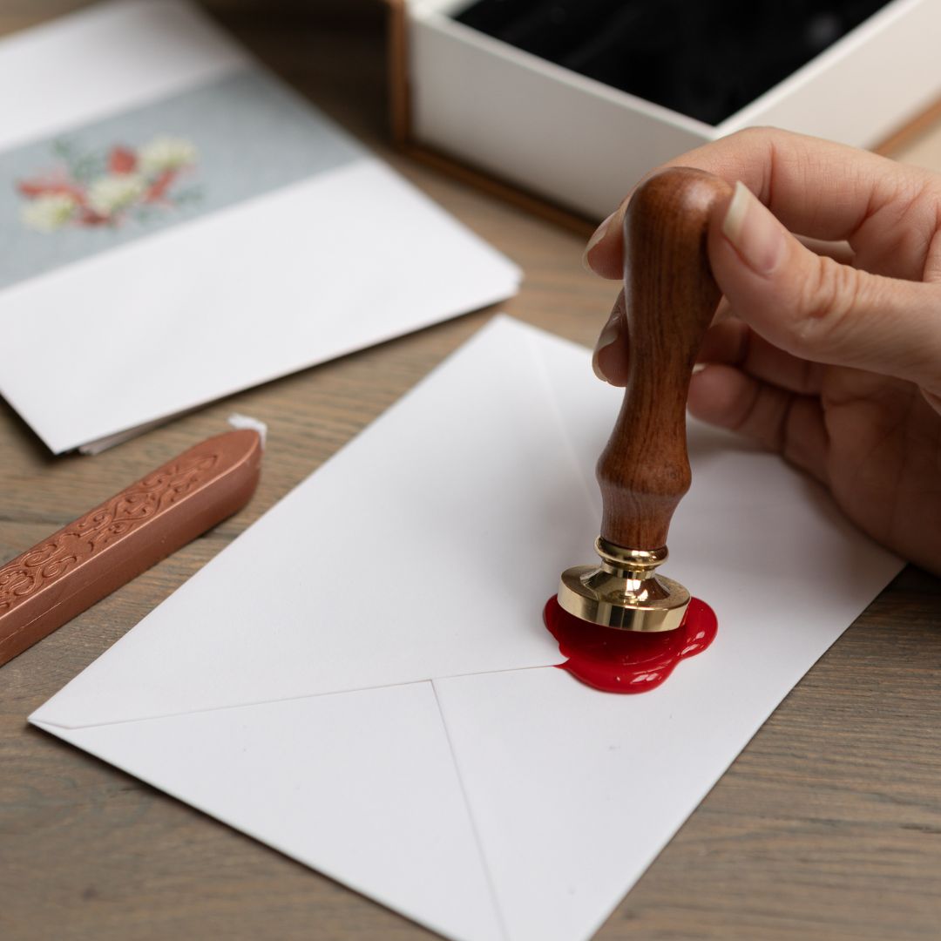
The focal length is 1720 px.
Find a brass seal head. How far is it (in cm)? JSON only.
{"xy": [624, 590], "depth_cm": 33.0}
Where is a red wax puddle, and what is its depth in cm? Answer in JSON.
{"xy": [627, 647], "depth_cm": 33.6}
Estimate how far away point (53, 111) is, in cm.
47.1
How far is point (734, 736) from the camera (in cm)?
32.4
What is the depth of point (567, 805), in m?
0.312
